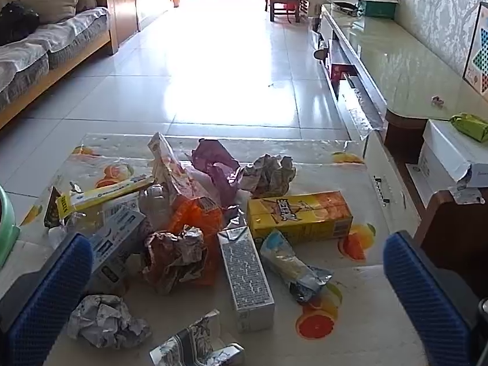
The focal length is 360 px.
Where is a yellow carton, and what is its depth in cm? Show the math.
Location: (298, 214)
Edges: (298, 195), (302, 243)
Span in the image = sqrt((302 - 298)^2 + (243 - 195)^2) = 48 px
Actual span ≈ 6.3 cm
Distance = focal length * actual span / span in the image = 360 * 6.3 / 48 = 47.2 cm
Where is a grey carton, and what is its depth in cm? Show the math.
Location: (248, 275)
Edges: (226, 276), (263, 268)
Span in the image = sqrt((263 - 226)^2 + (276 - 268)^2) = 38 px
Actual span ≈ 3.8 cm
Distance = focal length * actual span / span in the image = 360 * 3.8 / 38 = 36.0 cm
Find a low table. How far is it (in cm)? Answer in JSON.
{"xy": [356, 360], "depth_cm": 28.8}
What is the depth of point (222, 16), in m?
3.588
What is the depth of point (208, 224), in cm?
39.8
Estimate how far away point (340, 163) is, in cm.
58.6
